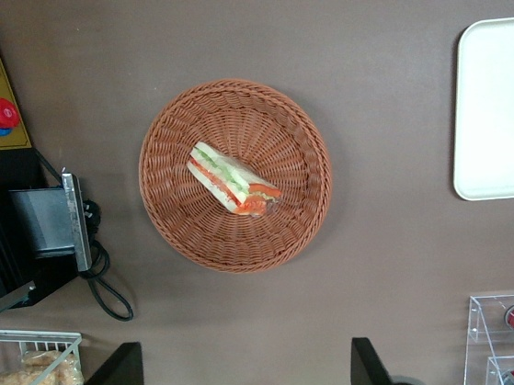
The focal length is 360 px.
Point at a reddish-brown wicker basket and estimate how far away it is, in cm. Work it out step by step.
Pixel: (234, 241)
Opposite edges: (140, 175), (330, 175)
Span in pixels = 330 - 140 = 190 px
True span ≈ 28.9 cm
Depth = focal length * true span / span in pixels = 360 * 28.9 / 190 = 54.8 cm
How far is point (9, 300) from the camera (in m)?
0.503
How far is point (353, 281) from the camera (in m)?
0.642
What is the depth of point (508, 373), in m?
0.627
